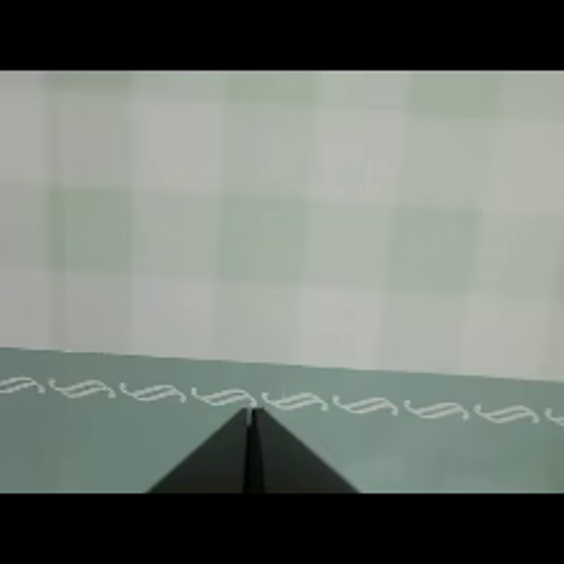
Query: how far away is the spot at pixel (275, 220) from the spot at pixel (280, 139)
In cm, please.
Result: roughly 3.7 centimetres
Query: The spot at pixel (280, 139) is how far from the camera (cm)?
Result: roughly 26.6 centimetres
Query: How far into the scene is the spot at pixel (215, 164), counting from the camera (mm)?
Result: roughly 269 millimetres
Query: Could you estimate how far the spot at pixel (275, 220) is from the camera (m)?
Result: roughly 0.275 metres
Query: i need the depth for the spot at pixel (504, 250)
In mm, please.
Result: roughly 276 millimetres
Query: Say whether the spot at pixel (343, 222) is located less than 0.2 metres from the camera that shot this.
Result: nope
